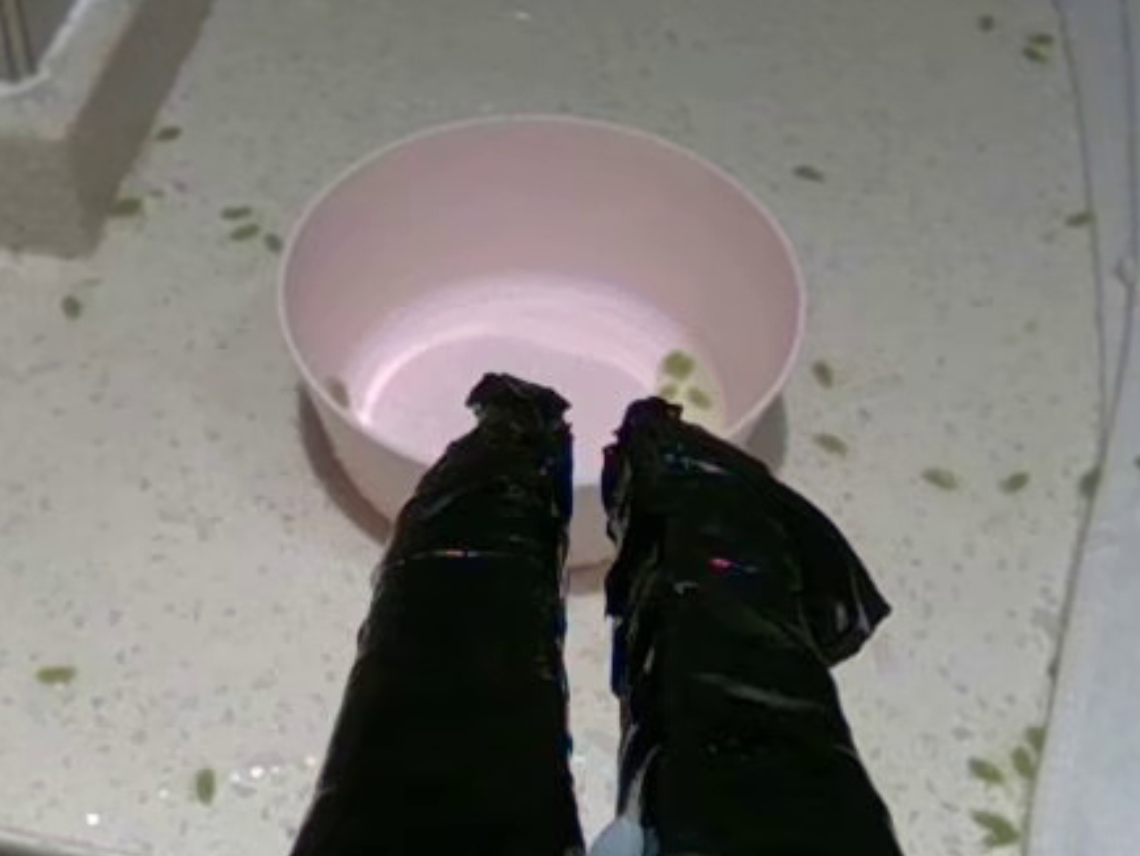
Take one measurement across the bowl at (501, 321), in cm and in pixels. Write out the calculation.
Actual size: about 12.6 cm
Edges: (281, 273), (783, 384)
Apparent size = sqrt((783 - 281)^2 + (384 - 273)^2) = 514 px
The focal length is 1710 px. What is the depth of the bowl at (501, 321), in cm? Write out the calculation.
Distance from the camera = focal length * actual size / apparent size = 1710 * 12.6 / 514 = 41.9 cm
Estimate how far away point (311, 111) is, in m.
0.51
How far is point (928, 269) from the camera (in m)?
0.48
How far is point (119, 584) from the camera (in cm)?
39.9
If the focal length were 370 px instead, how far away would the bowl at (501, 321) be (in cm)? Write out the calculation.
Distance from the camera = focal length * actual size / apparent size = 370 * 12.6 / 514 = 9.1 cm
